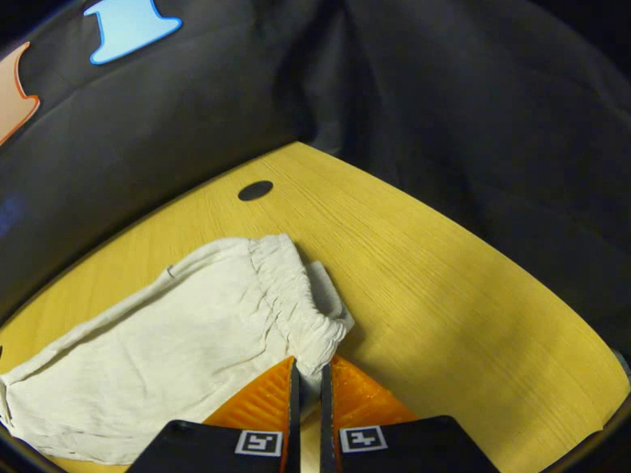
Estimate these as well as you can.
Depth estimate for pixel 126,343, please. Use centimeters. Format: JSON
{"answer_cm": 17.5}

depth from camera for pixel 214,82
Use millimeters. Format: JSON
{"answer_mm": 346}

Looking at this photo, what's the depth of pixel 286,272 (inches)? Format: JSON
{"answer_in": 7.4}

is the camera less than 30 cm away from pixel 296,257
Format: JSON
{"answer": true}

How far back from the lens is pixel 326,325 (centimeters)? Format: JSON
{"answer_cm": 13.5}

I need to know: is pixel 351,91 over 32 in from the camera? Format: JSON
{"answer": false}

